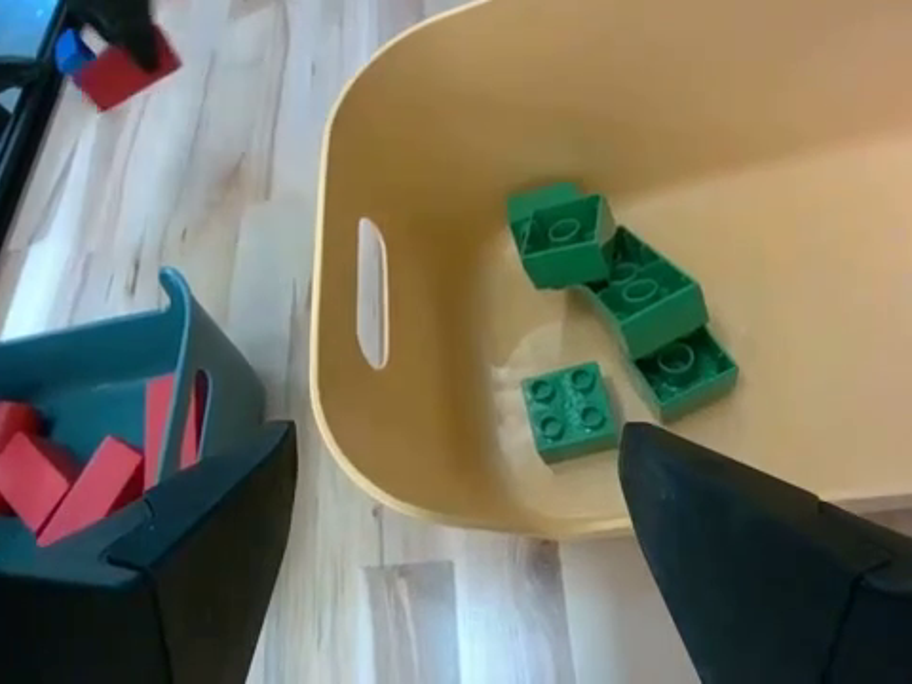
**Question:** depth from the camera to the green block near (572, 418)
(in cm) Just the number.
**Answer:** 24.7

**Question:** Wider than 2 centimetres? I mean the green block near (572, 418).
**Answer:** Yep.

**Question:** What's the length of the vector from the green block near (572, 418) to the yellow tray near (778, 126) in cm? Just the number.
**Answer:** 15.8

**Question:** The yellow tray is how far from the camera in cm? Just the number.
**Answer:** 26.5

